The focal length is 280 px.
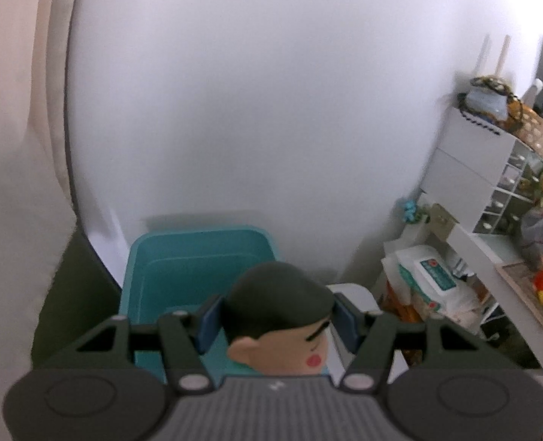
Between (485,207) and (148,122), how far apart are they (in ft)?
1.745

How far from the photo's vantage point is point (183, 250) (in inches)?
15.30

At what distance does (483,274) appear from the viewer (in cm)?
34.1

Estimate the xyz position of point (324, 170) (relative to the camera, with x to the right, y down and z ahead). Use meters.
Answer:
(0.087, -0.083, 0.451)

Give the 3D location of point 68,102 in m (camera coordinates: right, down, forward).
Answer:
(-0.285, -0.169, 0.289)

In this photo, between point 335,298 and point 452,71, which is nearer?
point 335,298

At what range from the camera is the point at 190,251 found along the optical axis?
393mm

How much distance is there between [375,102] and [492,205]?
268 millimetres

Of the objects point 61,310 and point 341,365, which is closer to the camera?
point 61,310

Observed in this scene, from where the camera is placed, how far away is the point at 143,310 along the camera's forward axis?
327mm

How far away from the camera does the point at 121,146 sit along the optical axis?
352 mm

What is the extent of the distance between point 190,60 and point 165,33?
5.2 cm

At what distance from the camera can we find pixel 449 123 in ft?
1.401

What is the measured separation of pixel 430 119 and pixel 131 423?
1.821 feet

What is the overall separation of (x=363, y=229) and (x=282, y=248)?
0.170m

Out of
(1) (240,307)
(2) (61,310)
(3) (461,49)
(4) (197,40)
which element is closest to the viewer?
(1) (240,307)

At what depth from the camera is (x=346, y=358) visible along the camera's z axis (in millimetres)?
374

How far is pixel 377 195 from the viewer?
1.658ft

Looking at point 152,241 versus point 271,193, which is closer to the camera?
point 152,241

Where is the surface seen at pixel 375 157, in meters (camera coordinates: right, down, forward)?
(0.181, -0.112, 0.455)

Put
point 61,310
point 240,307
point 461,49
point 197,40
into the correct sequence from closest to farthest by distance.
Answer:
1. point 240,307
2. point 61,310
3. point 197,40
4. point 461,49

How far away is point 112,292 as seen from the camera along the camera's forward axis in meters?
0.368

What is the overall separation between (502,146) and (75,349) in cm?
52.2
